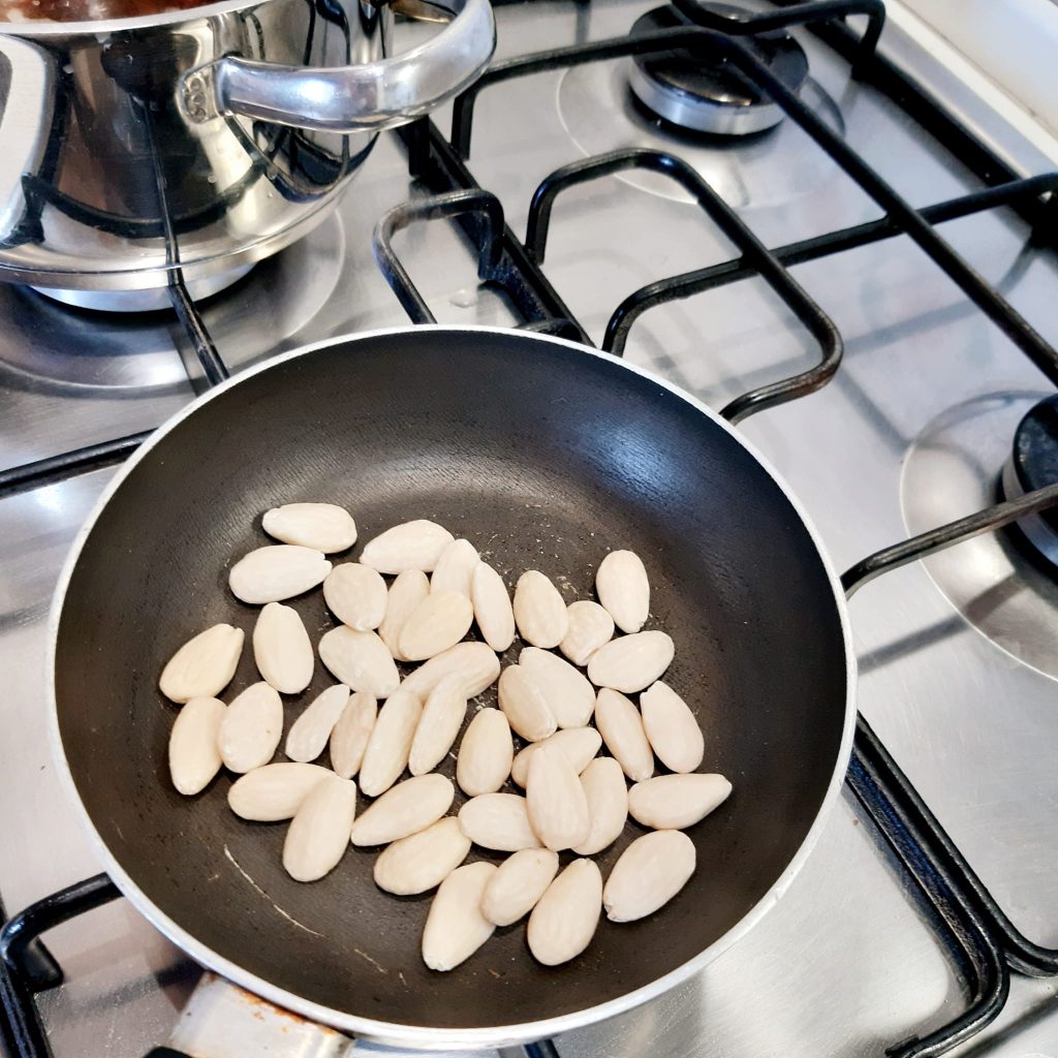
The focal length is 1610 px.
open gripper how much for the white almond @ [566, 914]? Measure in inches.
0.6in
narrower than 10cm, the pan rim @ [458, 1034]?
no
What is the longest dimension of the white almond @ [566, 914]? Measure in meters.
0.027m
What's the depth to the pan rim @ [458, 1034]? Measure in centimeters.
34.0cm
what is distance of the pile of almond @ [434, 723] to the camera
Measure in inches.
16.1in
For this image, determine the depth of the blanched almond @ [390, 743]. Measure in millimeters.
407mm
